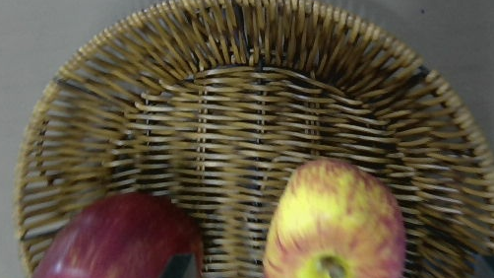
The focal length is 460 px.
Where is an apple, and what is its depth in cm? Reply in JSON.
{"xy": [335, 255], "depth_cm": 20.7}
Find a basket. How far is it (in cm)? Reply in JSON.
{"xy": [194, 104], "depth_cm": 26.7}
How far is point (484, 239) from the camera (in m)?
0.237
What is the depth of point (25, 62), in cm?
28.1
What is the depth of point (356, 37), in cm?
21.6
